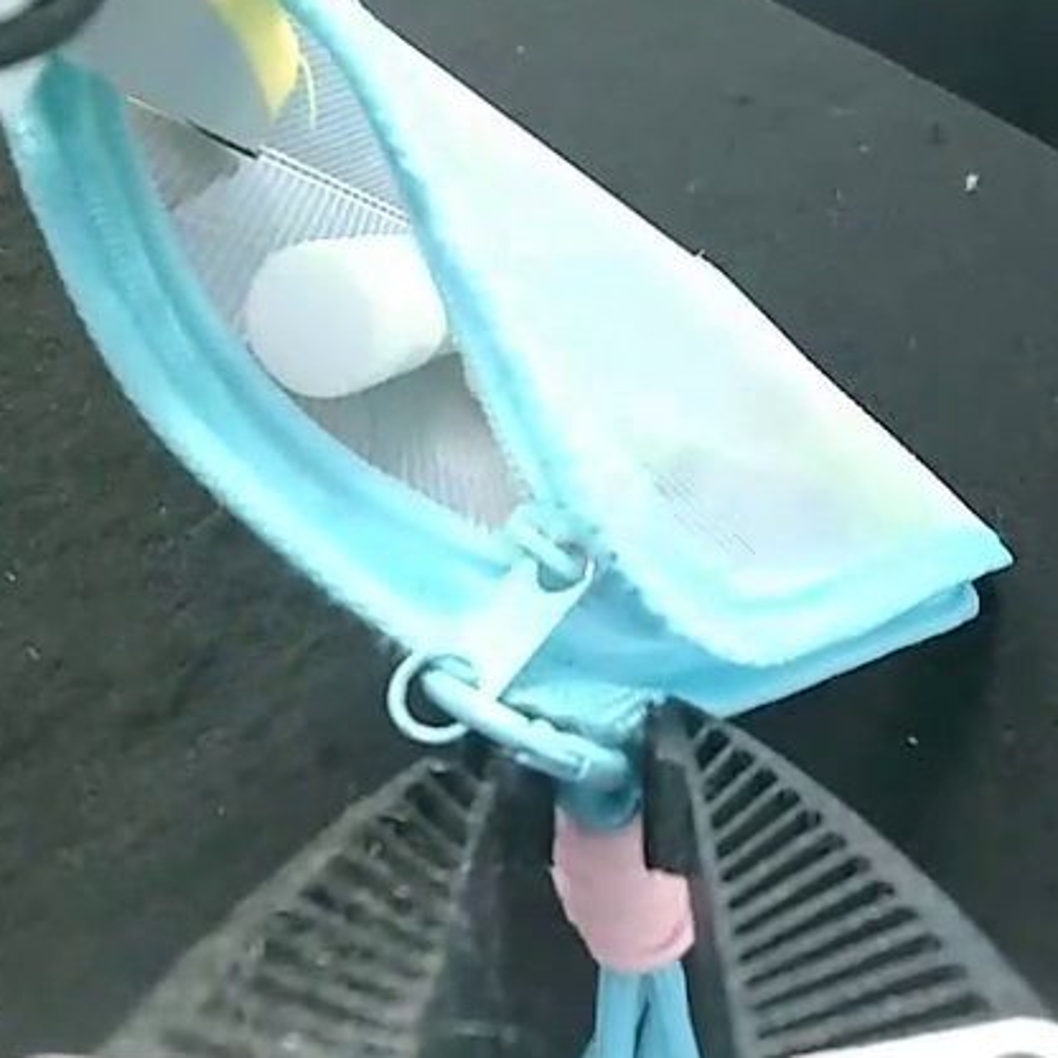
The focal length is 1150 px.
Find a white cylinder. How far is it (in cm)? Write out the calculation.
Location: (344, 319)
Edges: (312, 242), (370, 386)
Span in the image = √((370 − 312)² + (386 − 242)²) = 155 px
True span ≈ 2.2 cm
Depth = focal length × true span / span in the image = 1150 × 2.2 / 155 = 16.3 cm
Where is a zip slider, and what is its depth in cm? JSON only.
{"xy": [542, 555], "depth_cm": 13.4}
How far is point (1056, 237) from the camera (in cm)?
39.1
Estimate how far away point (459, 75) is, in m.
0.401
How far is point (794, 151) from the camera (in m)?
0.401
